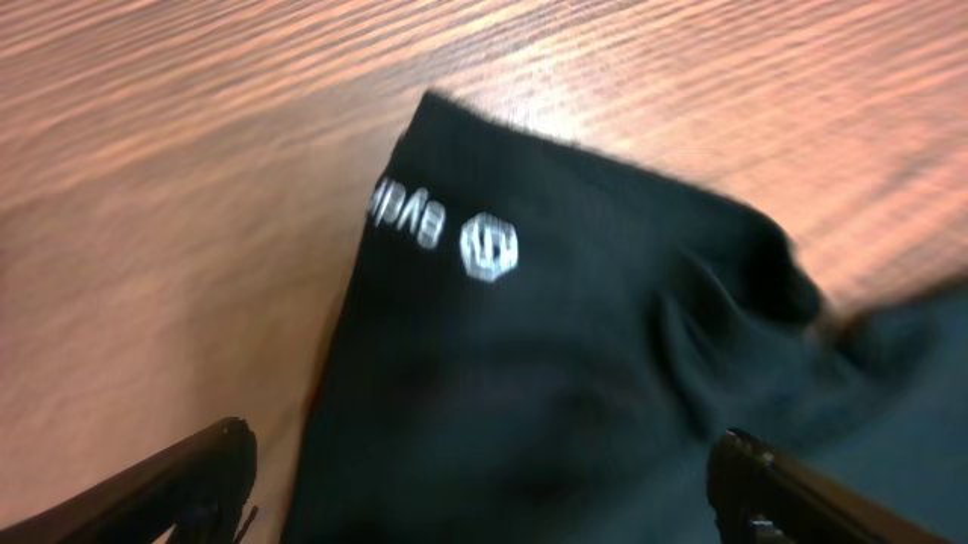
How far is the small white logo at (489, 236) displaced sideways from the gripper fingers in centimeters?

Right by 0.2 cm.

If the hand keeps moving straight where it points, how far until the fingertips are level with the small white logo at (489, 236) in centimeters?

7.3 cm.

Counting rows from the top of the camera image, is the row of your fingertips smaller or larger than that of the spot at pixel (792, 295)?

Larger.

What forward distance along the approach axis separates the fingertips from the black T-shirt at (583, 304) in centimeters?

6.9 cm.

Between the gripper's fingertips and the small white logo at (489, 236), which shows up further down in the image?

The gripper's fingertips.

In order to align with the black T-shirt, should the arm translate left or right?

Right.

